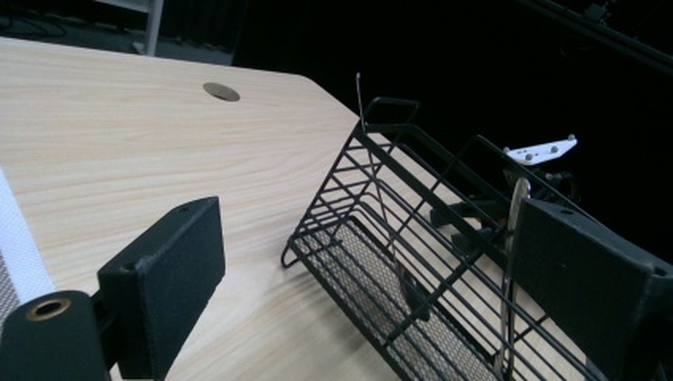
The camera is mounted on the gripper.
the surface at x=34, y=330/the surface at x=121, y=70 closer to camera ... the surface at x=34, y=330
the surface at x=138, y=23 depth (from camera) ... 84.1 inches
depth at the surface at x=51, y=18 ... 71.9 inches
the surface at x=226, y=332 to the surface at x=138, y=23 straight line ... 99.4 inches
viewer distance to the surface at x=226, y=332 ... 8.2 inches
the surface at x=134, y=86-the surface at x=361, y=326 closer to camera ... the surface at x=361, y=326
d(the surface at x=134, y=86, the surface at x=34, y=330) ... 15.6 inches
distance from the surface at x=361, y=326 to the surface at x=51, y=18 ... 96.1 inches
